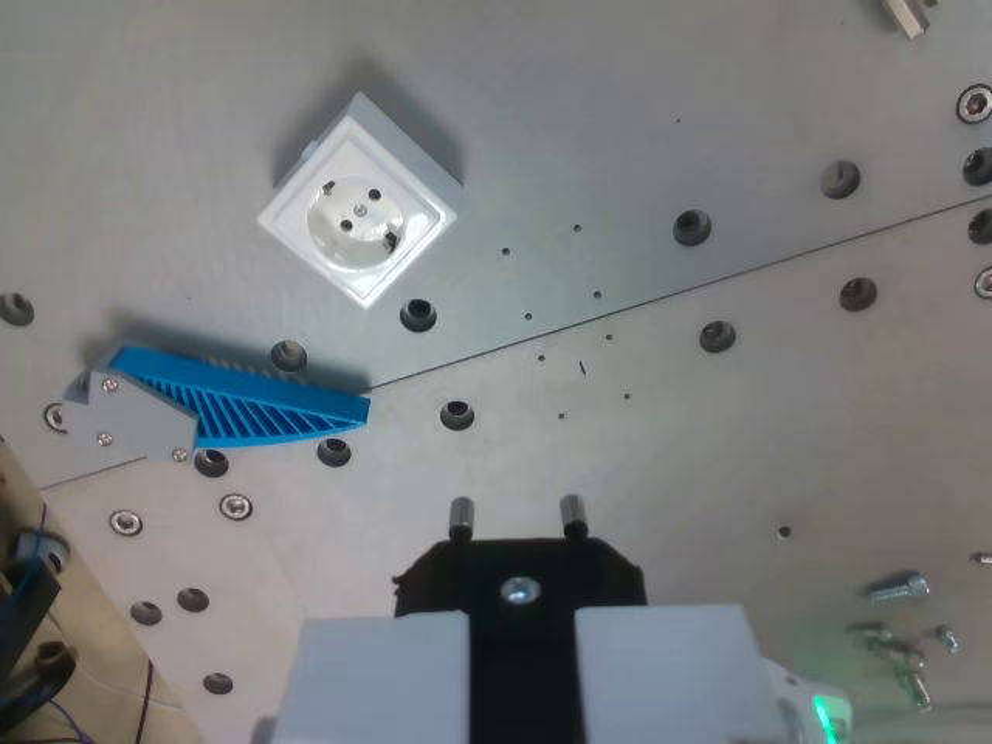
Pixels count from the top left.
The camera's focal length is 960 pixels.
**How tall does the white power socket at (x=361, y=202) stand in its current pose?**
51 mm.

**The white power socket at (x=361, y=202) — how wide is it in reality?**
60 mm.

